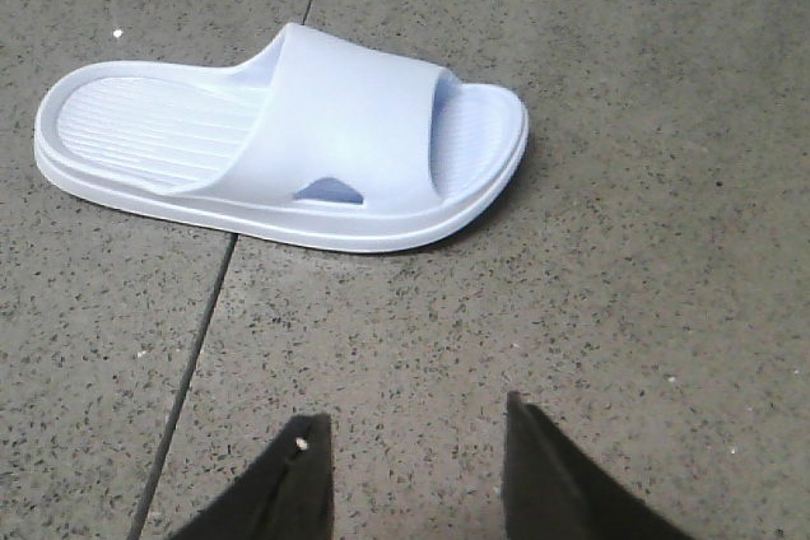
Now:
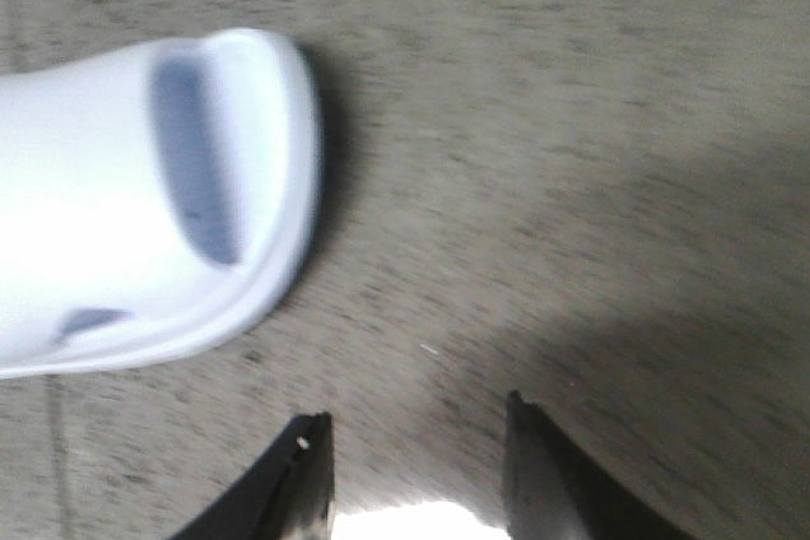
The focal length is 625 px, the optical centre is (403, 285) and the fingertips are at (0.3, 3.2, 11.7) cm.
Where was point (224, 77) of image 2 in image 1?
[468, 106]
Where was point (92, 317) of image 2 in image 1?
[332, 188]
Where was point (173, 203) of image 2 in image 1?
[428, 145]
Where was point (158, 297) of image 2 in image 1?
[387, 192]
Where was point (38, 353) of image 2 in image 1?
[271, 198]
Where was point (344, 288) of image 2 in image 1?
[490, 253]
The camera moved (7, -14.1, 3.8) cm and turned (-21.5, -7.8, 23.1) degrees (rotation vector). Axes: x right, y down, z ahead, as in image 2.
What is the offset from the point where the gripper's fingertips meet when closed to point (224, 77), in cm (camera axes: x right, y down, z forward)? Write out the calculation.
In image 1: (468, 106)
Lens distortion: small
Without the rotation = (468, 106) rotated by (21.5, 7.8, -23.1) degrees = (429, -229)
Shift in y = -229 - 77 = -306 px
Pixels from centre = -229 - 285 = -514 px
Depth = (focal length * move down - pixels from centre * move ahead) / shift = (625 * (-14.1) - (-514) * 3.8) / (-306) = (-8812.5 - (-1953.2)) / (-306) = -6859.3 / (-306) = 22.4 cm
Right of the camera = (x - centre x) * depth / focal length = (224 - 403) * 22.4 / 625 = -6.4 cm
Down from the camera = (y - centre y) * depth / focal length = (77 - 285) * 22.4 / 625 = -7.5 cm
From the fingertips = (right, down, depth) - fingertips = (-6.4, -7.5, 22.4) - (0.3, 3.2, 11.7) = (-6.7, -10.7, 10.7) cm
Between the fingers? no
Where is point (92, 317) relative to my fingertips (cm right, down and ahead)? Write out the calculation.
In image 1: (332, 188)
Lens distortion: small
Without the rotation = (332, 188) rotated by (21.5, 7.8, -23.1) degrees = (325, -46)
Shift in y = -46 - 317 = -363 px
Pixels from centre = -46 - 285 = -331 px
Depth = (focal length * move down - pixels from centre * move ahead) / shift = (625 * (-14.1) - (-331) * 3.8) / (-363) = (-8812.5 - (-1257.8)) / (-363) = -7554.7 / (-363) = 20.8 cm
Right of the camera: about -10.2 cm
Down from the camera: about 1.1 cm
From the fingertips = (right, down, depth) - fingertips = (-10.2, 1.1, 20.8) - (0.3, 3.2, 11.7) = (-10.5, -2.1, 9.1) cm
Between the fingers? no
